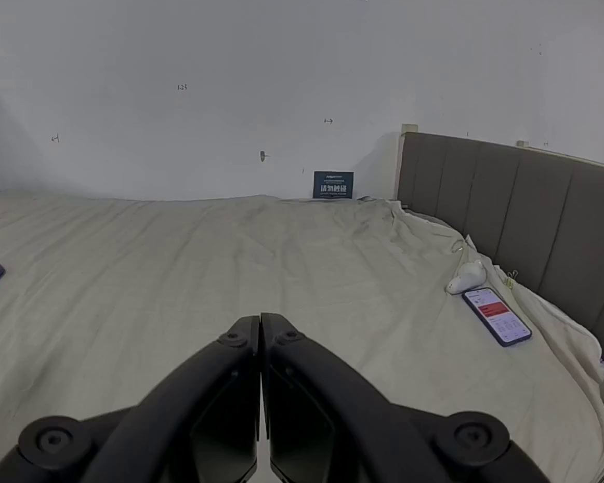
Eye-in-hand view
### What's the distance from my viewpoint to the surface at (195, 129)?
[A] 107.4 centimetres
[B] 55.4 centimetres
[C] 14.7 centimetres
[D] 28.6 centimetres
A

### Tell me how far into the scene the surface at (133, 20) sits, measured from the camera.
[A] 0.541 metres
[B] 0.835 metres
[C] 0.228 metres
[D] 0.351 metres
B

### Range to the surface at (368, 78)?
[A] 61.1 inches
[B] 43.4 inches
B

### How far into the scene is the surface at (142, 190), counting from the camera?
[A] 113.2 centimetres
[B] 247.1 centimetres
A

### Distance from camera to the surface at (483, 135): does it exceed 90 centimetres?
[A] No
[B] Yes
B

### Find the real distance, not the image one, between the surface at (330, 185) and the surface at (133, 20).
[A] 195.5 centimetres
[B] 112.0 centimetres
B

